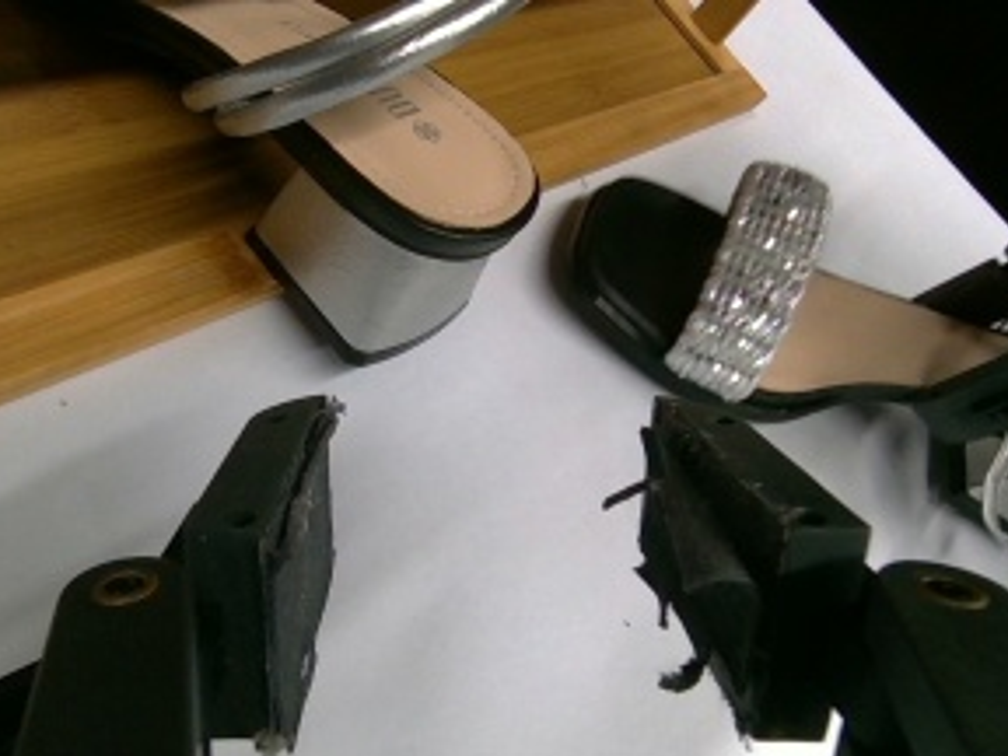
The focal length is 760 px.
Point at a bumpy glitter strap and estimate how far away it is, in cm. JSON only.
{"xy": [740, 323], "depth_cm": 24.3}
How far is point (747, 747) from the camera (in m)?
0.22
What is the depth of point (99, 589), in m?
0.07
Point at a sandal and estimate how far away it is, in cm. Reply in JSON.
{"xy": [407, 197], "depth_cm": 16.6}
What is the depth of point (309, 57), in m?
0.13
